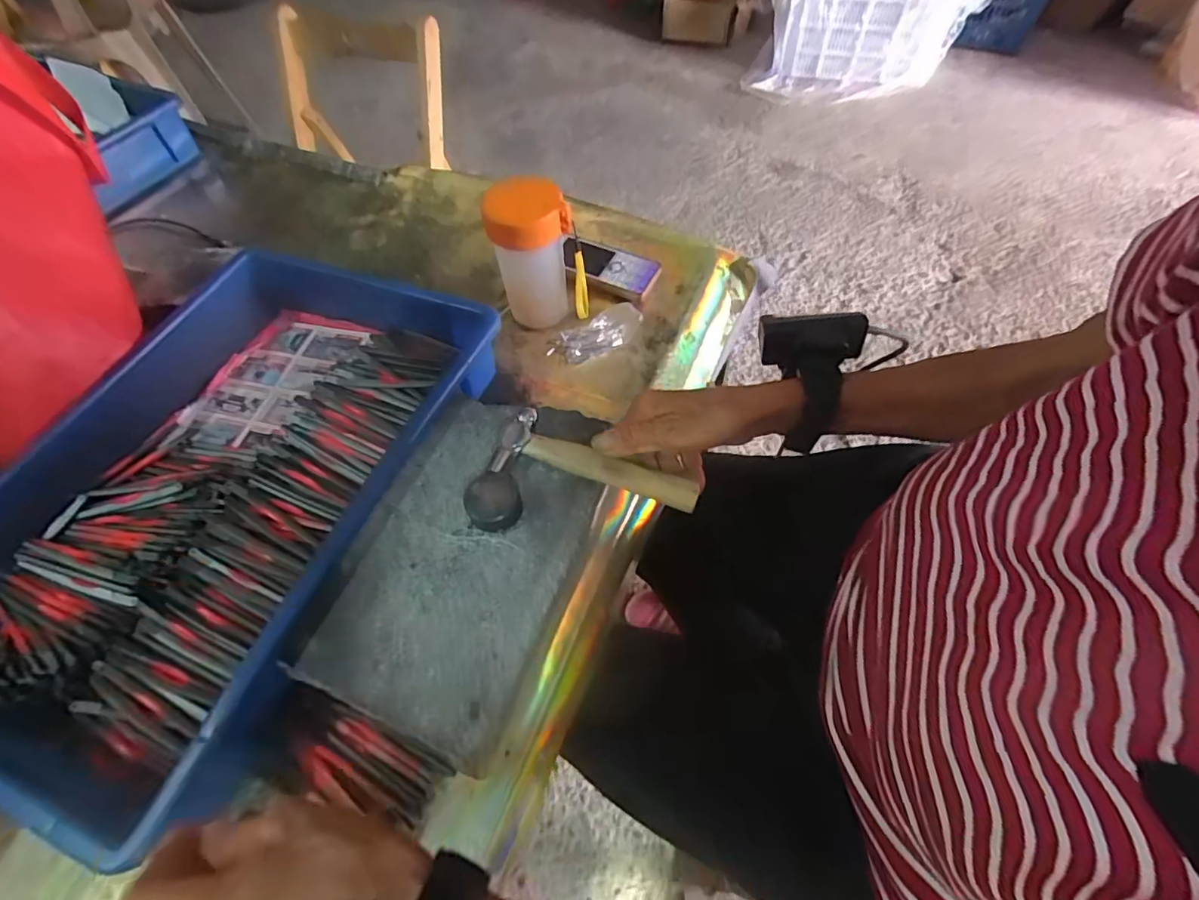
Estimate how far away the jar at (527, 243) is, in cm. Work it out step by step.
Edge pixels: (516, 176), (553, 327)
Actual span ≈ 14.8 cm
Span in pixels = √((553 - 516)² + (327 - 176)²) = 155 px
Focal length ≈ 540 px
Depth = focal length × actual span / span in pixels = 540 × 14.8 / 155 = 51.6 cm
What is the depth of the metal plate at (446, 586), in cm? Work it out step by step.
Edge pixels: (505, 407), (361, 709)
Actual span ≈ 23.3 cm
Span in pixels = √((505 - 361)² + (709 - 407)²) = 335 px
Depth = focal length × actual span / span in pixels = 540 × 23.3 / 335 = 37.6 cm
